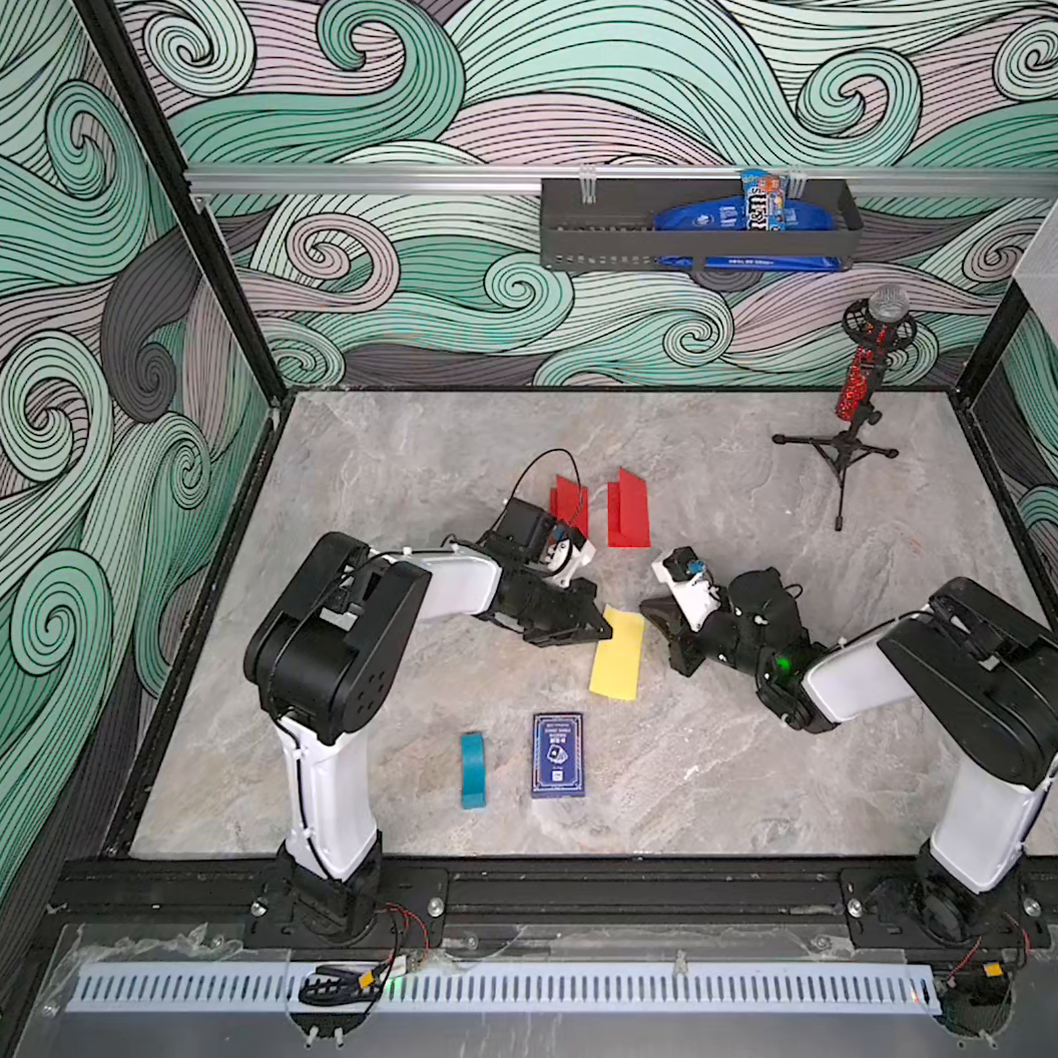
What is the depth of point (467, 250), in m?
1.082
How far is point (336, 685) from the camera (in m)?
0.506
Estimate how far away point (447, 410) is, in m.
1.217
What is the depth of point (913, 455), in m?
1.154
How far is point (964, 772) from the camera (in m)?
0.567
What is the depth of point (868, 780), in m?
0.835
